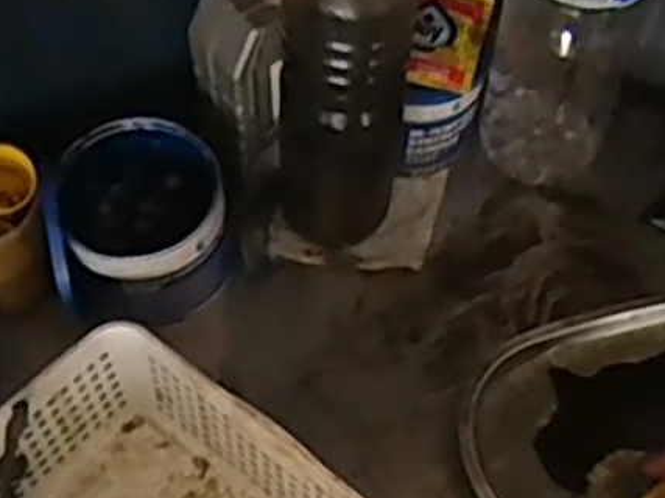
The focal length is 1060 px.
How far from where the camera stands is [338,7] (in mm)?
554

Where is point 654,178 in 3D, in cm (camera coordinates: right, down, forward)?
(23.5, -5.2, 76.3)

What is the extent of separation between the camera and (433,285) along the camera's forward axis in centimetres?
71.2

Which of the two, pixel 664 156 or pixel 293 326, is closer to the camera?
pixel 293 326

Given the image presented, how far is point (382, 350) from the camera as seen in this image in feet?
2.28

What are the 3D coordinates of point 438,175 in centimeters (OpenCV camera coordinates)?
(7.7, -5.3, 76.7)

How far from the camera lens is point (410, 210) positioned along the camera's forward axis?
2.476 ft

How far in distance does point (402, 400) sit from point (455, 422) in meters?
0.04

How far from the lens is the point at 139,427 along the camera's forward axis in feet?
2.16

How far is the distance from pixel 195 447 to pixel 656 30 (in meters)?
0.43

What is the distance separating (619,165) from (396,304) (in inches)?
8.16

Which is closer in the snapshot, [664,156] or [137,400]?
[137,400]

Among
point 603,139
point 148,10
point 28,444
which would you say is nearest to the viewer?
point 28,444

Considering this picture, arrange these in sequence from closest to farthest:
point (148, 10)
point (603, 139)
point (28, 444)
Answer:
point (28, 444)
point (148, 10)
point (603, 139)

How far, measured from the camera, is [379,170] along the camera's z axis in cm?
67.3

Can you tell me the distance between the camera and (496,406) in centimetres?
65.7

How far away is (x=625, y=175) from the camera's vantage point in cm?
77.0

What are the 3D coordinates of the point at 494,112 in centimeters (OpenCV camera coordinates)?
(11.9, -10.0, 78.0)

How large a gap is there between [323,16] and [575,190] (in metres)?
0.29

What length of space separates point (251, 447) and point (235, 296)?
144 millimetres

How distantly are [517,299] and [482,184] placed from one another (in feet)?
0.33

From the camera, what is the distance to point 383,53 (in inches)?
23.10

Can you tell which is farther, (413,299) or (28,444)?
(413,299)
